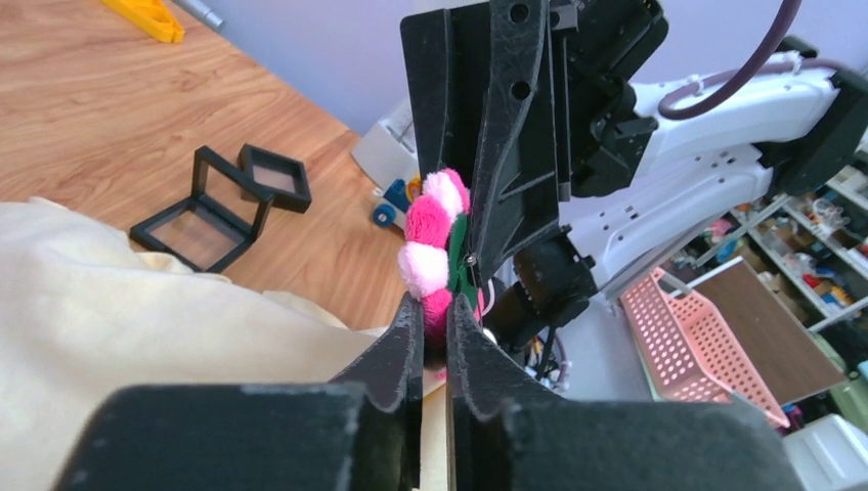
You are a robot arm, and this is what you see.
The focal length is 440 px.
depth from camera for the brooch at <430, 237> 129mm
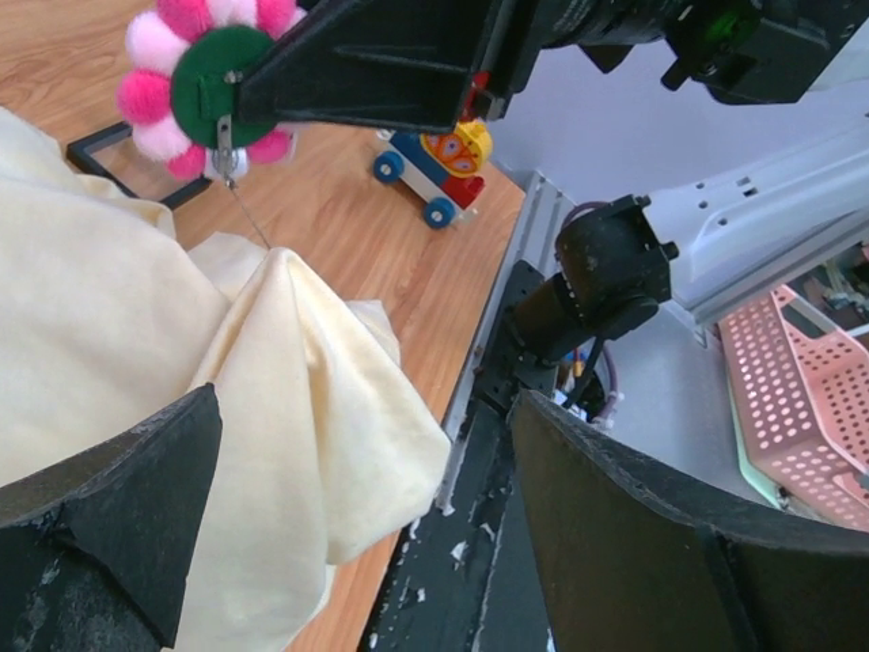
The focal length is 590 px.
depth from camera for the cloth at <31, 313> 202mm
